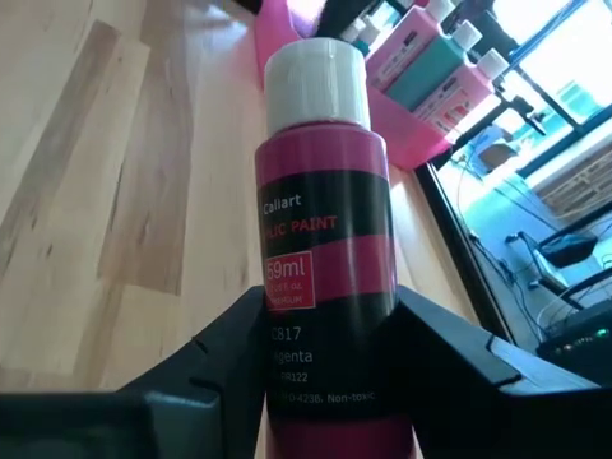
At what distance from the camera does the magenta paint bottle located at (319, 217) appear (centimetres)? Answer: 8.6
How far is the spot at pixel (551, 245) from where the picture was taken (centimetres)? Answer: 329.1
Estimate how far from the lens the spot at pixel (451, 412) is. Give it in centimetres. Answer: 7.1
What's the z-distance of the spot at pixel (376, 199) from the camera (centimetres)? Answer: 9.1
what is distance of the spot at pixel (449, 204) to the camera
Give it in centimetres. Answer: 51.4
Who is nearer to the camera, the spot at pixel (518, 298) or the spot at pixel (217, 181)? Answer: spot at pixel (217, 181)
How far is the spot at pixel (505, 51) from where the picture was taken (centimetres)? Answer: 251.4
